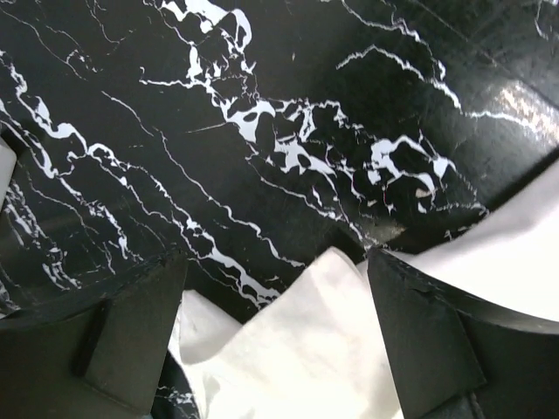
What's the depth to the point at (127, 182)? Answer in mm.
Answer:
267 mm
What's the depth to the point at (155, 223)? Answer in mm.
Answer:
269 mm
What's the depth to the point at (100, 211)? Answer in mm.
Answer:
291 mm
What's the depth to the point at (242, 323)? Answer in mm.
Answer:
262 mm
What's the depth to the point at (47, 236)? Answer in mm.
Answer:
335 mm
